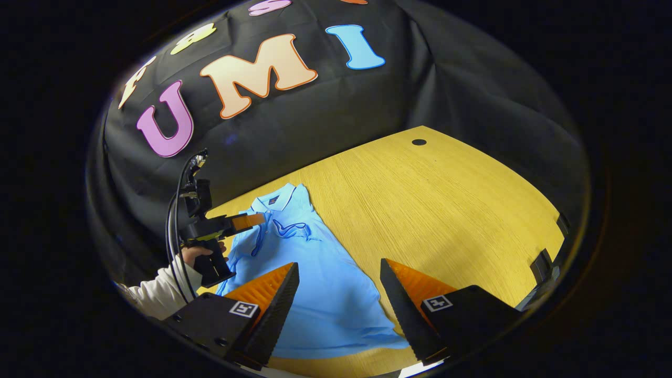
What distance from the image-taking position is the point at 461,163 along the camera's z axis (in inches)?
14.79

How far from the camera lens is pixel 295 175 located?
0.61 m

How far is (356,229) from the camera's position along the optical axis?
33.3 centimetres

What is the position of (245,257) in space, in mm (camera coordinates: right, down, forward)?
(-222, 178, 341)

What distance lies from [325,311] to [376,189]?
327 mm

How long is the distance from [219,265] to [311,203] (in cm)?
28.3

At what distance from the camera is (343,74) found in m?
0.46

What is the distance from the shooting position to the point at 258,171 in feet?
1.97

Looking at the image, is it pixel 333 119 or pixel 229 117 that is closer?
pixel 229 117

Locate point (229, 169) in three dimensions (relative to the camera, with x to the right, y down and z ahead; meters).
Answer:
(-0.412, -0.105, 0.549)

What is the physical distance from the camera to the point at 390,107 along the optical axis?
58.8 cm

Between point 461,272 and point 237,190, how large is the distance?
0.77m

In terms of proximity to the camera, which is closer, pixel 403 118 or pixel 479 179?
pixel 479 179

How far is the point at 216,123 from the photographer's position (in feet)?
1.38

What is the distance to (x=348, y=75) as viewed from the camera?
470 millimetres

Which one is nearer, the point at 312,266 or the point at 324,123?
the point at 312,266

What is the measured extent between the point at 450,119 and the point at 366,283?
0.86 meters
